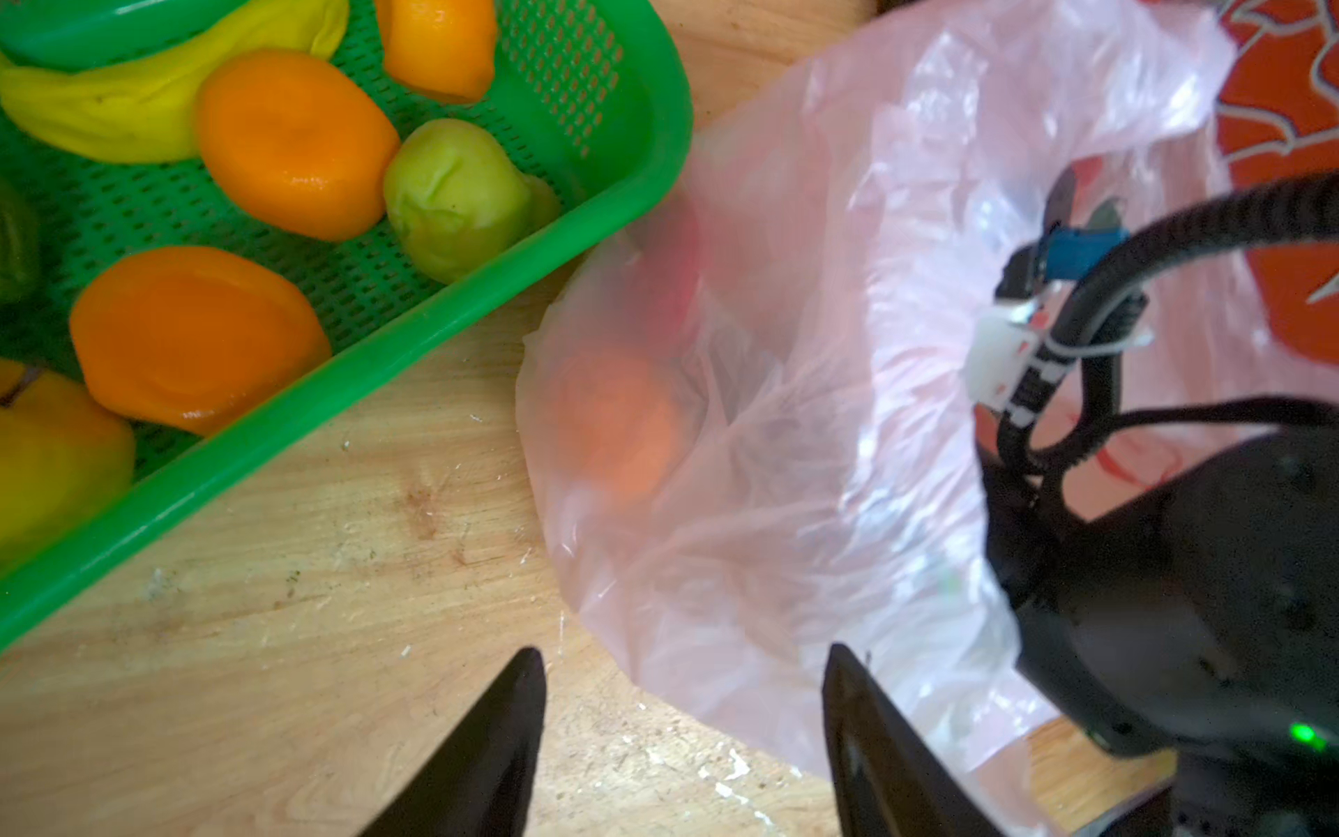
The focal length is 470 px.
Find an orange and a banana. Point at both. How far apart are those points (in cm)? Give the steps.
Orange: pixel (300, 141), depth ≈ 19.9 cm
Banana: pixel (137, 117), depth ≈ 20.0 cm
Difference in the image plane ≈ 7.2 cm
Depth difference = 20.0 − 19.9 = 0.1 cm
Distance = √(difference in the image plane² + depth difference²) = √(7.2² + 0.1²) = 7.2 cm
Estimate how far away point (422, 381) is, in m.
0.25
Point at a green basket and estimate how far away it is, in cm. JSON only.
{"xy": [588, 109], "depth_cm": 26.5}
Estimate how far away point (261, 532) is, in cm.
21.8
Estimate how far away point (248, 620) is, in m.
0.21
